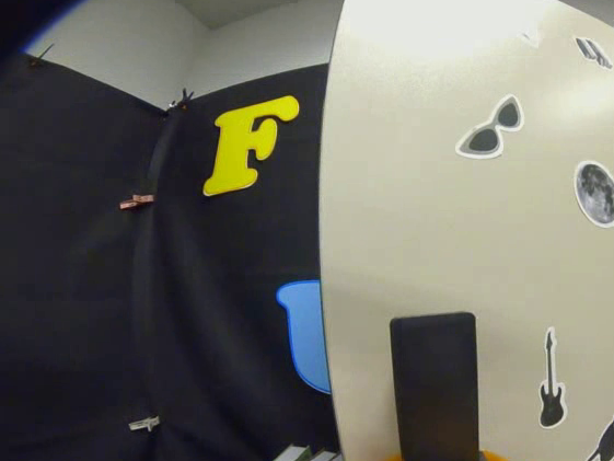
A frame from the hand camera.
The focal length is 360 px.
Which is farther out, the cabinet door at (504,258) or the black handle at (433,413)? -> My answer is the cabinet door.
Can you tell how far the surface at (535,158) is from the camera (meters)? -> Depth: 0.136 meters.
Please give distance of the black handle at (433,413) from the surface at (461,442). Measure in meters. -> I'd say 0.017 meters.
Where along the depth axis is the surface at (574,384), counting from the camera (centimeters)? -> Its depth is about 11.0 centimeters.
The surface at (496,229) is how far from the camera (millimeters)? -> About 130 millimeters from the camera.
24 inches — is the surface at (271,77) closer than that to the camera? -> No.
